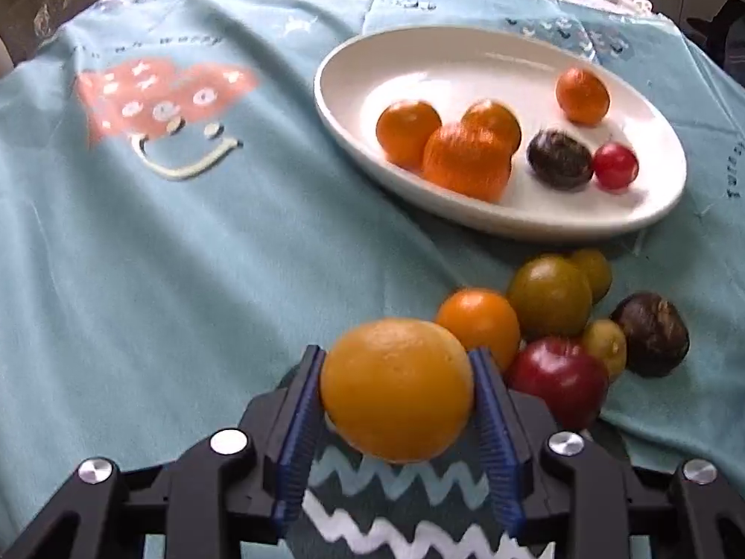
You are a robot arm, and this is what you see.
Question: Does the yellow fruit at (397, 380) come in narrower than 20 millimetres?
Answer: No

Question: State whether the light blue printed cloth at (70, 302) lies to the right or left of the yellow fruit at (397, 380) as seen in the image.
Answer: Left

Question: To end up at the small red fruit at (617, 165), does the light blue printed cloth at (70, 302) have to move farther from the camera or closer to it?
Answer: Farther

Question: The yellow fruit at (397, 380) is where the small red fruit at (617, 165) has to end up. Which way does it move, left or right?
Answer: Left

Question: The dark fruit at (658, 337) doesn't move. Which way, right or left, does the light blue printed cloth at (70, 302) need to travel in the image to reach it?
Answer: Right

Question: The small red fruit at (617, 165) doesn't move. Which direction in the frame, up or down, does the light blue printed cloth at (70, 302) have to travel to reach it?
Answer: Up

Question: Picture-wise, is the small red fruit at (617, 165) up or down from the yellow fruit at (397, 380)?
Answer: Up

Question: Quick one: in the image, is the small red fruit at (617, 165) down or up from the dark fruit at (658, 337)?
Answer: Up

